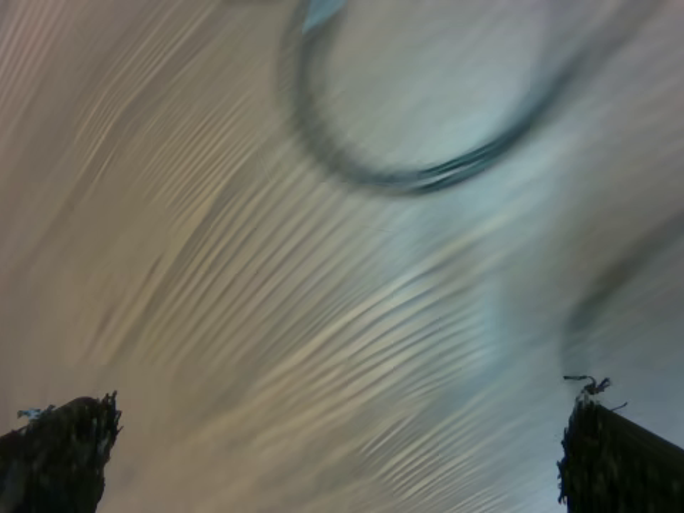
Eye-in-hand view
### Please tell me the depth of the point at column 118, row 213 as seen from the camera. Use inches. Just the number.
14

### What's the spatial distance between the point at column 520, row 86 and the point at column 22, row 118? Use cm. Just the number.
39

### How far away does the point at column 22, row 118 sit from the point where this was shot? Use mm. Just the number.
386

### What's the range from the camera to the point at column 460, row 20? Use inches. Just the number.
10

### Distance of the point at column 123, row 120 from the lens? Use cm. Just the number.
34

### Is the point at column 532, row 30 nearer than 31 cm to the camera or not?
Yep

